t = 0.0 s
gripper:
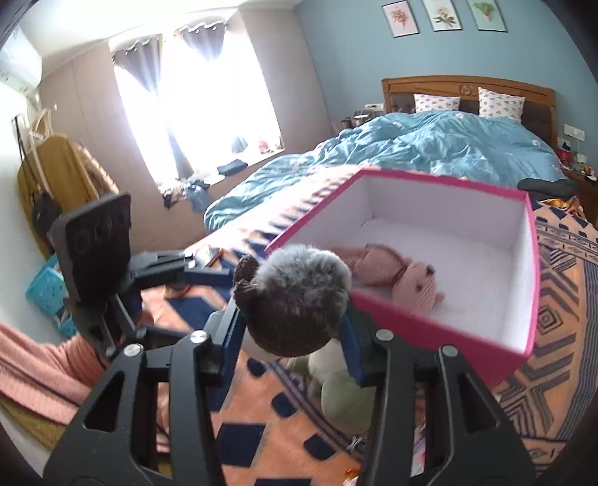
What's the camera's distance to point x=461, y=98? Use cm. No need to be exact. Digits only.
125
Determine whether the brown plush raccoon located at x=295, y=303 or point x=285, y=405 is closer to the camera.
brown plush raccoon located at x=295, y=303
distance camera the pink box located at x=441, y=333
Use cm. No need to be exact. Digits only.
13
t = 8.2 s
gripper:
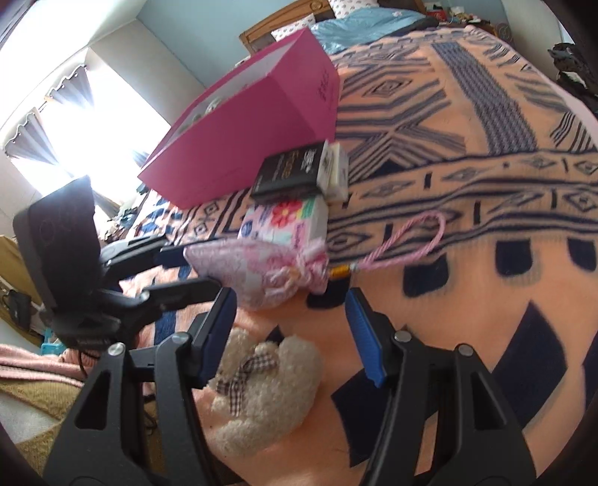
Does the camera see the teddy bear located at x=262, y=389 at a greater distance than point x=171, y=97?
no
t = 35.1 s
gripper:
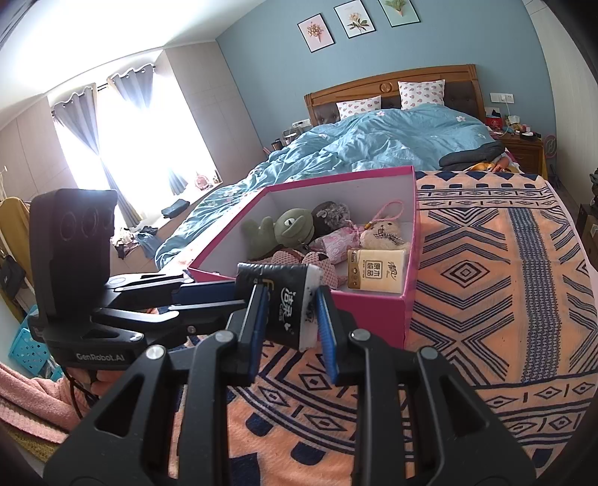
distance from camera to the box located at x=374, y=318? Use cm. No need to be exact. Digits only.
18
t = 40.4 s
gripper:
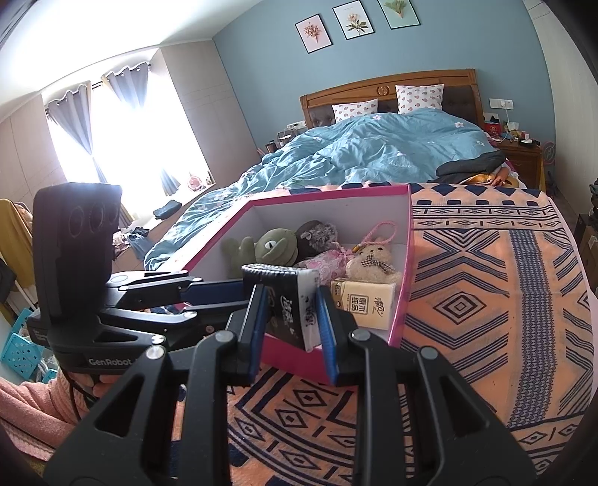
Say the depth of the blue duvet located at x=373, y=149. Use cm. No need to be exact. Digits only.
103
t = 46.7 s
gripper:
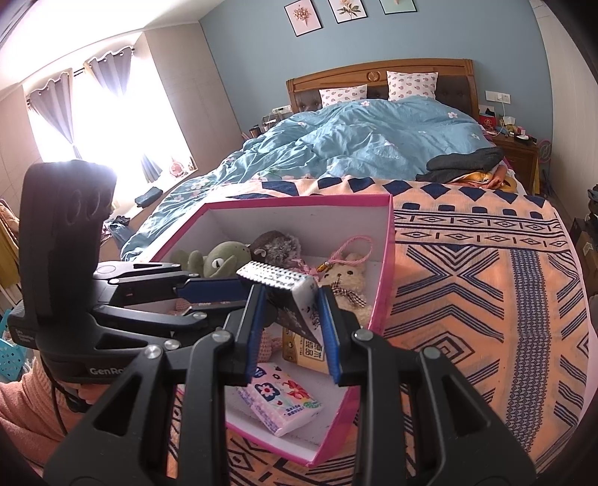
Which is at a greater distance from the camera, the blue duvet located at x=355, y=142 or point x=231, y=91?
point x=231, y=91
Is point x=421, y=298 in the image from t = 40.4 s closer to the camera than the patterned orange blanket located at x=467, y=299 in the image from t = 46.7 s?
no
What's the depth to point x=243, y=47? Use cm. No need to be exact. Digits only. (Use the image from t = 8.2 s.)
184
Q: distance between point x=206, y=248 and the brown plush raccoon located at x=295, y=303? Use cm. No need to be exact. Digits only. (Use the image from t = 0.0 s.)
49
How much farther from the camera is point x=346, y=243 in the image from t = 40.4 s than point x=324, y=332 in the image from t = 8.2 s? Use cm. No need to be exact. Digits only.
25
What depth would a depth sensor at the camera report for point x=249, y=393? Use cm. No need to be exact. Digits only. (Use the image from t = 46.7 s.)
16
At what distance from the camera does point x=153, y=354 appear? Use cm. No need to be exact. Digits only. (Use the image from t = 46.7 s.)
6
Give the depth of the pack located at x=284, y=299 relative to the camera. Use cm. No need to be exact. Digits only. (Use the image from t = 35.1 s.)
12
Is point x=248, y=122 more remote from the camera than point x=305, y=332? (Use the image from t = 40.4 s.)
yes
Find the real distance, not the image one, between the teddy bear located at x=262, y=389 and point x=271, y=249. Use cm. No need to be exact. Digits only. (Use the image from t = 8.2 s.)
8
